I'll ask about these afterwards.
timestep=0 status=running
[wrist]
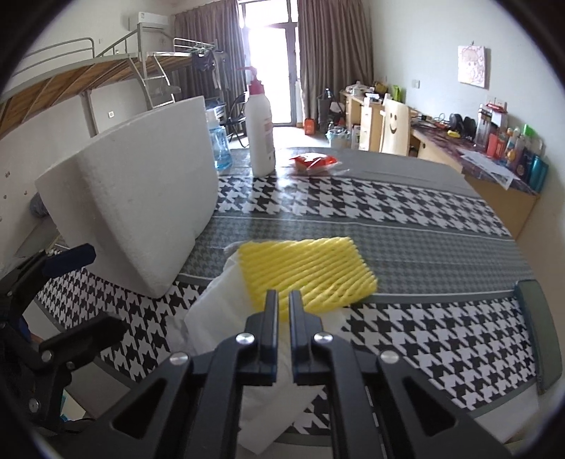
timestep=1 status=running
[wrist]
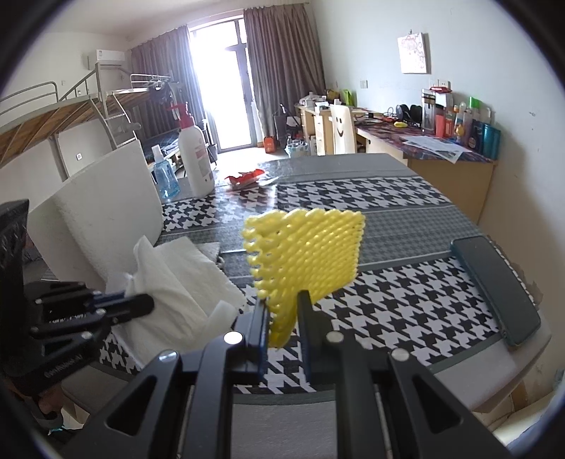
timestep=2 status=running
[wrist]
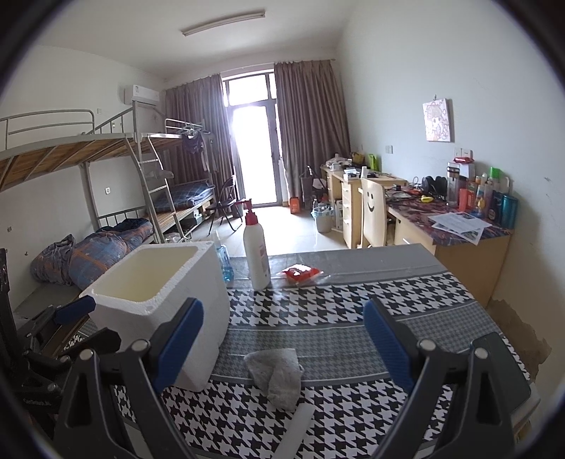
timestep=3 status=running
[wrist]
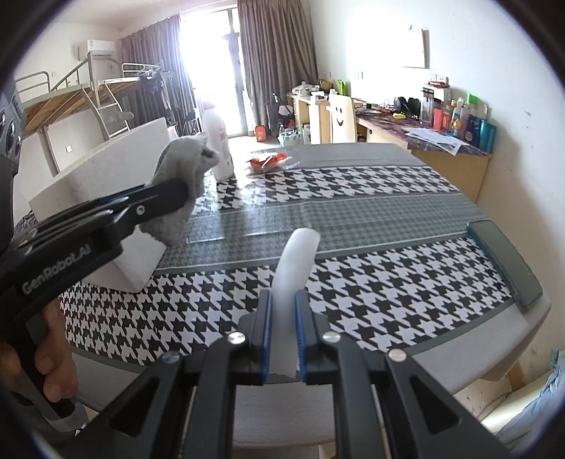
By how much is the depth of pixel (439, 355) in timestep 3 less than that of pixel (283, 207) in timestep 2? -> 3764 millimetres
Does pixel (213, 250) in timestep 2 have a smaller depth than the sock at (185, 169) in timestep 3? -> no
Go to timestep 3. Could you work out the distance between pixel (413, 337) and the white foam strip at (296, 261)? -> 125 millimetres
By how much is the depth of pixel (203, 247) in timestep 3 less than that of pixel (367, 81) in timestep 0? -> 2331 millimetres
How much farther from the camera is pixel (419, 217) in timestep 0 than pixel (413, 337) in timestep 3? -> 121 millimetres
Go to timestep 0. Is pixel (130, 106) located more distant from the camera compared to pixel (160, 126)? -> yes
